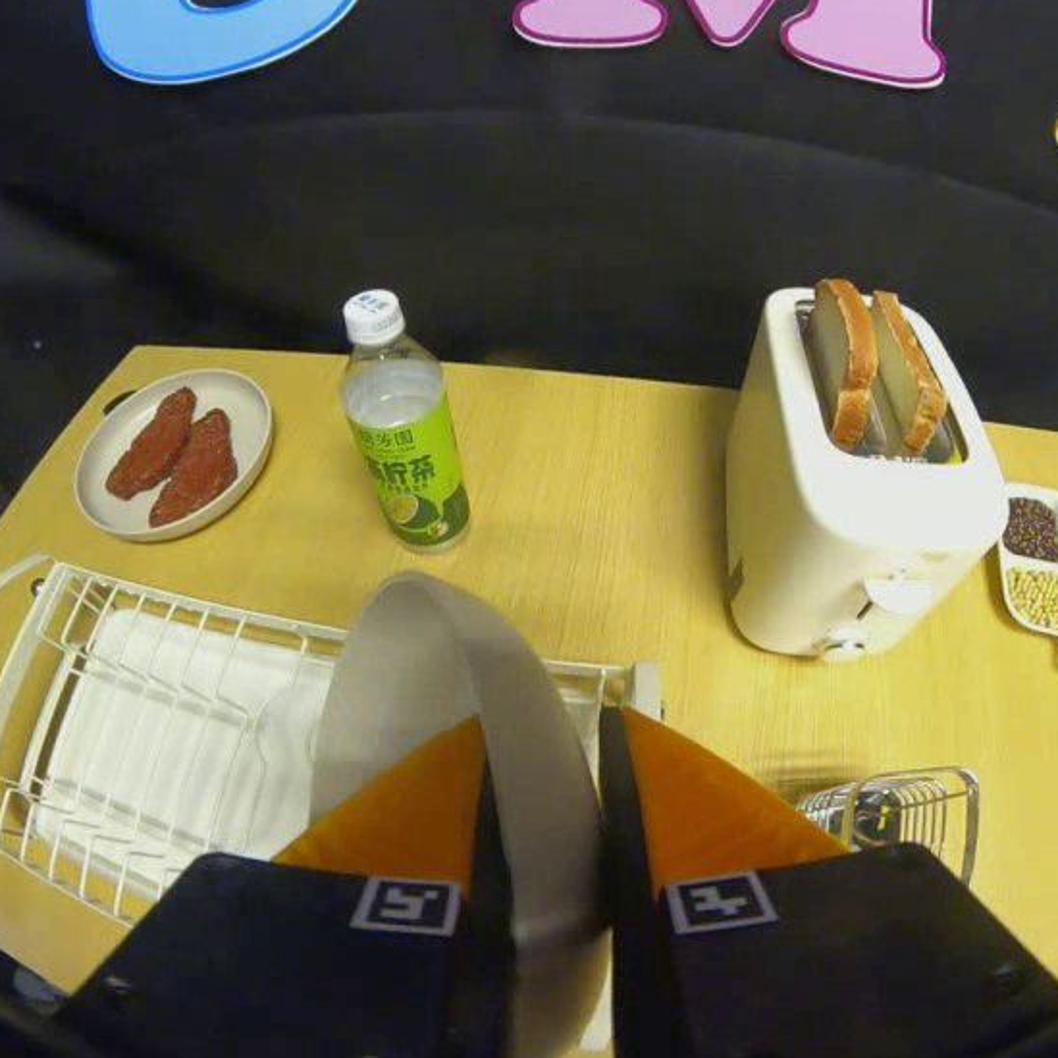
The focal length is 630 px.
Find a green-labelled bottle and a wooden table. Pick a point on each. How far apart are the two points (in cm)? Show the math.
Green-labelled bottle: pixel (403, 428), depth ≈ 32.4 cm
Wooden table: pixel (625, 515), depth ≈ 45.4 cm
Gap in the image plane ≈ 14.3 cm
Depth gap = 45.4 − 32.4 = 13.0 cm
Distance = √(gap in the image plane² + depth gap²) = √(14.3² + 13.0²) = 19.3 cm
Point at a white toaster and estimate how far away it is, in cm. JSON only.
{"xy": [837, 546], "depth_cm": 27.0}
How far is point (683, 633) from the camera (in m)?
0.387
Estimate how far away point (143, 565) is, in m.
0.408
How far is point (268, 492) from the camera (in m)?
0.462
